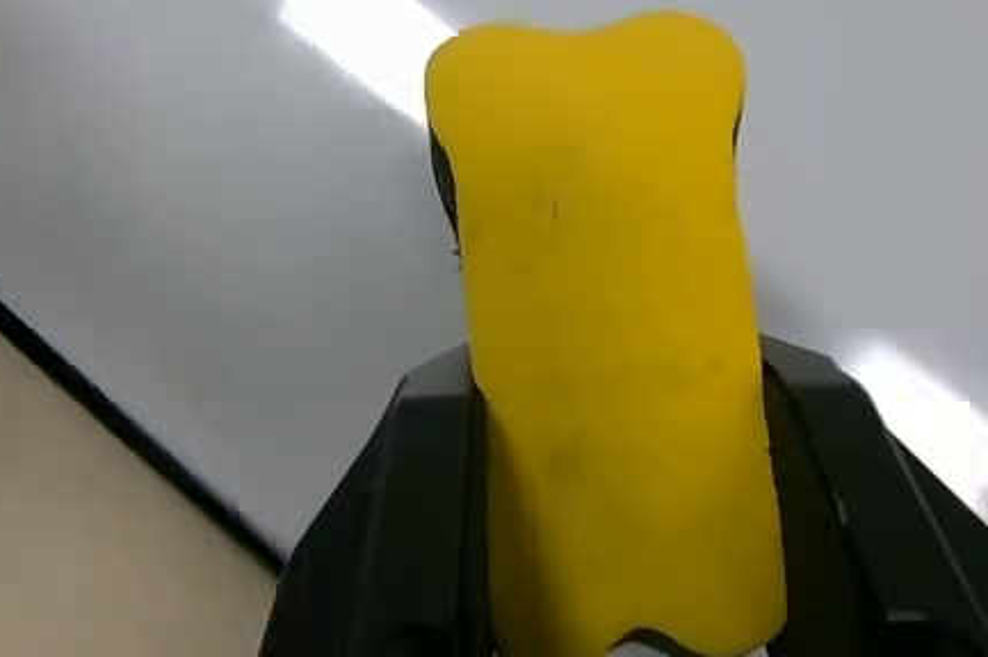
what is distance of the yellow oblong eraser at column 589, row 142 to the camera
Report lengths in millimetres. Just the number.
93
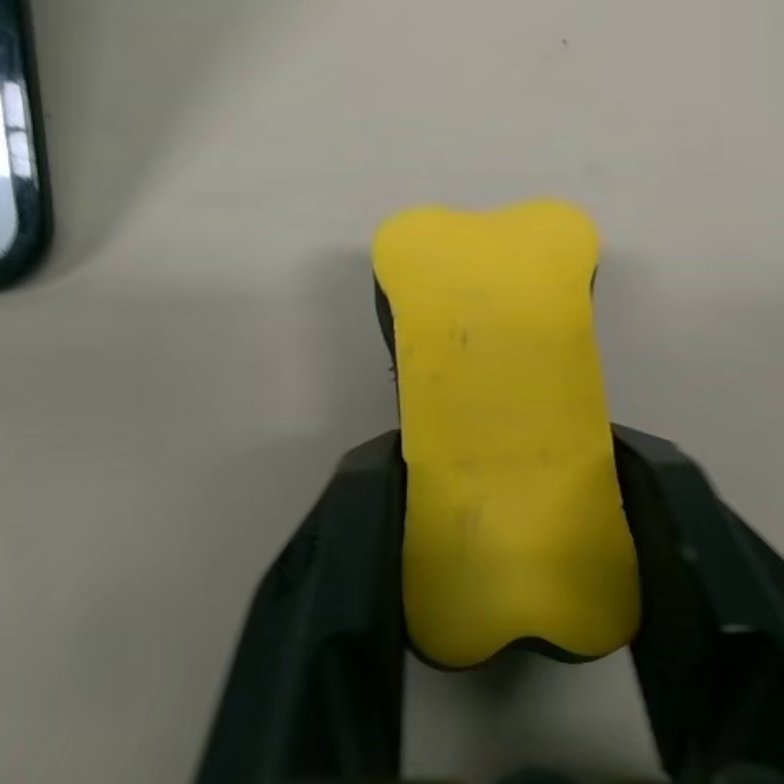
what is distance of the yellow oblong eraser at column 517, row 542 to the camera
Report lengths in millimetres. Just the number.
79
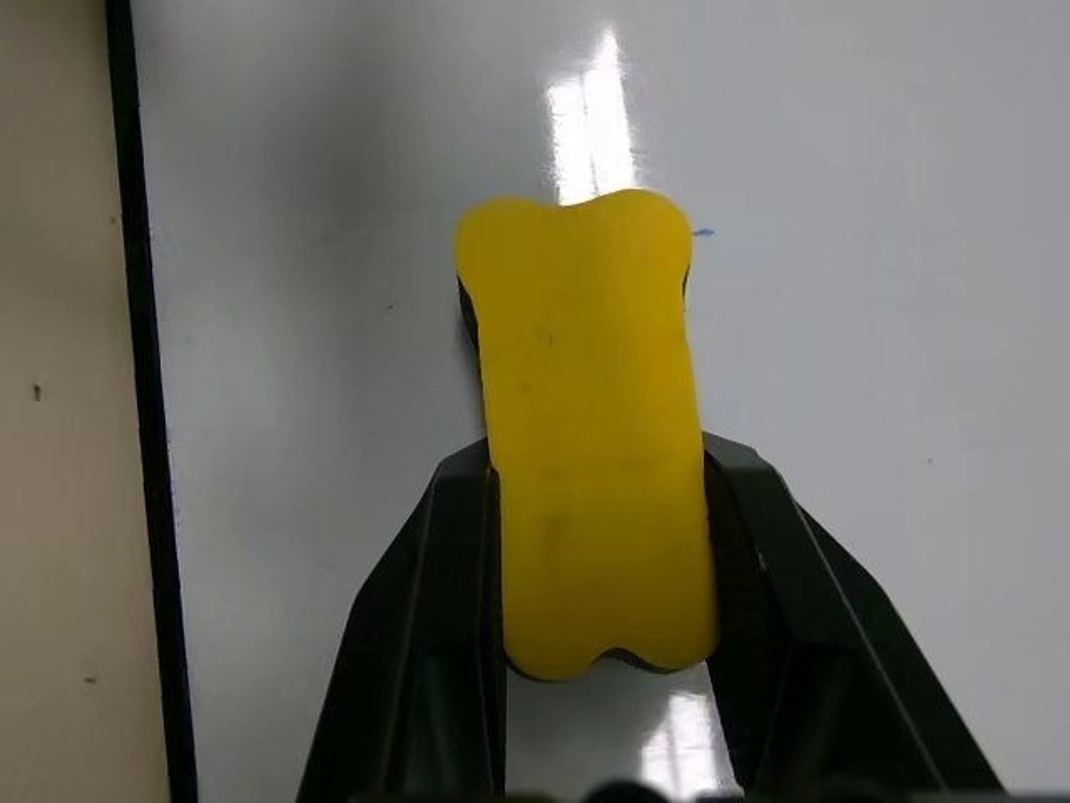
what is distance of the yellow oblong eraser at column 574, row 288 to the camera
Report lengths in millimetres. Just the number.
92
